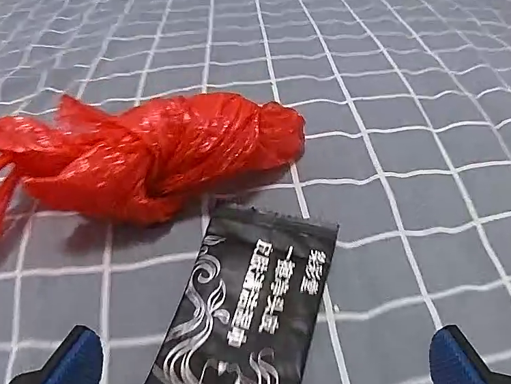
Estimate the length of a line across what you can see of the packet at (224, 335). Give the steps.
True span ≈ 5.8 cm
Edges: (171, 322), (306, 355)
Apparent span = sqrt((306 - 171)^2 + (355 - 322)^2) = 139 px
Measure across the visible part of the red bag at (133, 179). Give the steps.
True span ≈ 5.1 cm
Edges: (123, 112), (140, 224)
Apparent span = sqrt((140 - 123)^2 + (224 - 112)^2) = 113 px
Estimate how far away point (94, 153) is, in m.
0.17
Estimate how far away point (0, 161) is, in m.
0.17
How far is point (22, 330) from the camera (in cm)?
16.8
